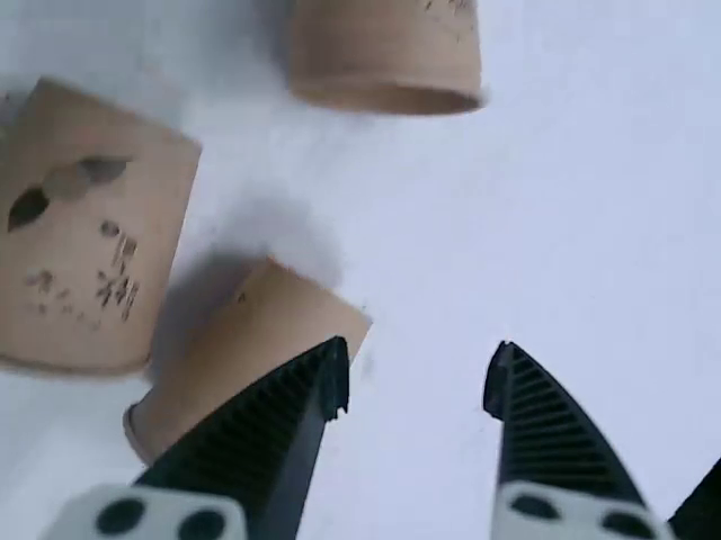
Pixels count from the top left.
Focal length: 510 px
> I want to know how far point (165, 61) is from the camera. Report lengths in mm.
203 mm
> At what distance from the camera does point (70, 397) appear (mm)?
222 mm
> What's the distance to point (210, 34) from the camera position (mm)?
205 mm
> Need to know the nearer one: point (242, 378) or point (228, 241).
point (242, 378)
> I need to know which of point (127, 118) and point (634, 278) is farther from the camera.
point (634, 278)
